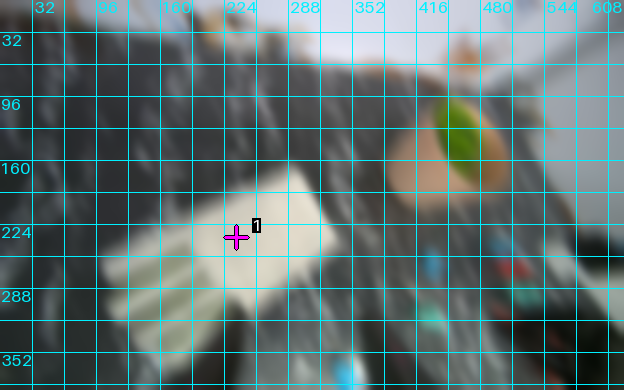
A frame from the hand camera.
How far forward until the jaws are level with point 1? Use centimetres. 15.9
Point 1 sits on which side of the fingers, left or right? left
